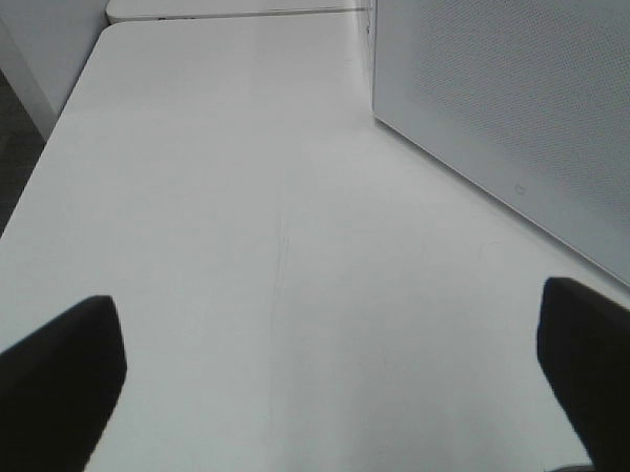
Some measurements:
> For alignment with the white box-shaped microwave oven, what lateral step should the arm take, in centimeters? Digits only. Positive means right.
14.4
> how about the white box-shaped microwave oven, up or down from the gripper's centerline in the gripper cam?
up
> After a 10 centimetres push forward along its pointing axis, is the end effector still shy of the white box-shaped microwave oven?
Yep
